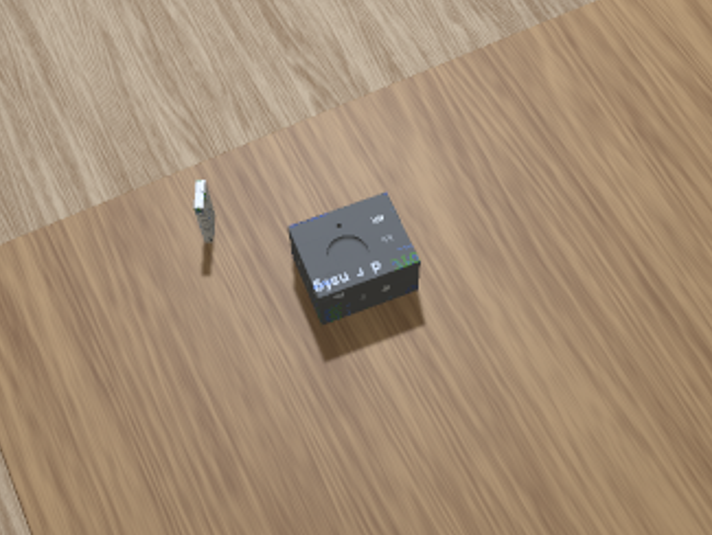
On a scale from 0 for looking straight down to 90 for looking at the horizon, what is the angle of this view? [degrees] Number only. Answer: 28
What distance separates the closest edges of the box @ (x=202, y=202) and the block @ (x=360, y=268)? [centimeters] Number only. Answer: 8
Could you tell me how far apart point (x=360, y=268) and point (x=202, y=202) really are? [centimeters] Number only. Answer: 17
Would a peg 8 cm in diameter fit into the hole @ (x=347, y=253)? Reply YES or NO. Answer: NO
